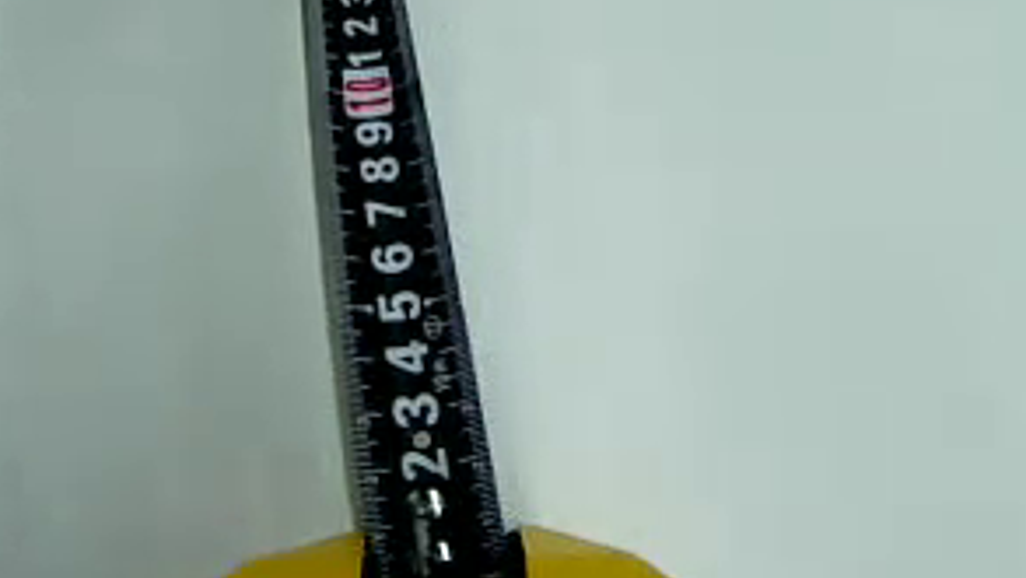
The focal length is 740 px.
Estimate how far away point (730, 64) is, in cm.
17.9
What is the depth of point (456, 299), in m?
0.14
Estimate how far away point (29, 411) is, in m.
0.14
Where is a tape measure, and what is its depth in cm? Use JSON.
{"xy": [418, 450], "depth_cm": 12.1}
